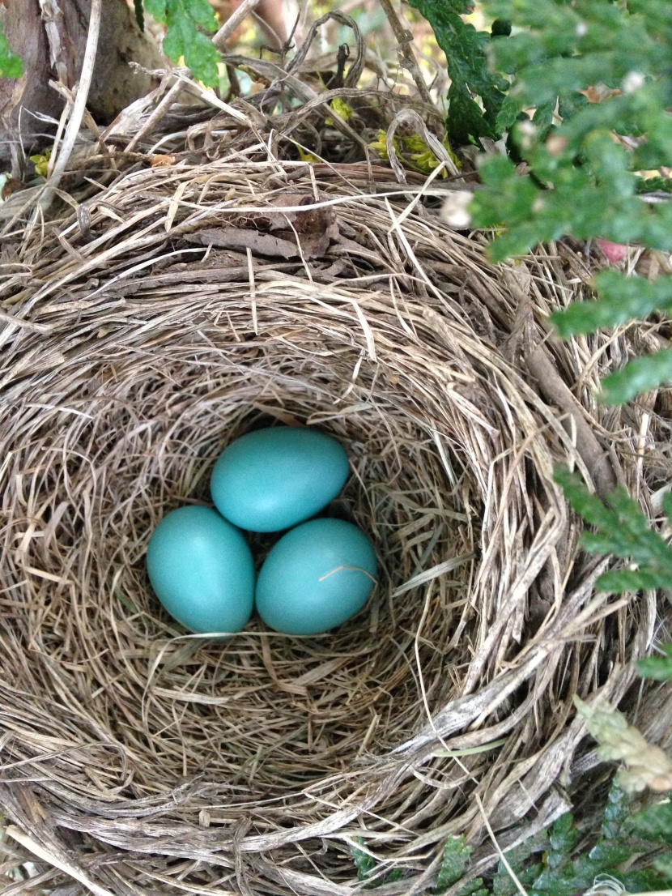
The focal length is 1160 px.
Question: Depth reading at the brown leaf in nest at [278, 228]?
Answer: 0.207 m

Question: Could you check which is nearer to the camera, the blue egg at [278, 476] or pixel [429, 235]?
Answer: pixel [429, 235]

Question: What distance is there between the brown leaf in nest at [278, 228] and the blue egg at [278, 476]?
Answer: 0.055 m

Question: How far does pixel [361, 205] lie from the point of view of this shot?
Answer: 0.209 m

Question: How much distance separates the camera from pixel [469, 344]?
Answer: 0.202 m

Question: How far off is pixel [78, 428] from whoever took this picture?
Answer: 0.230 m

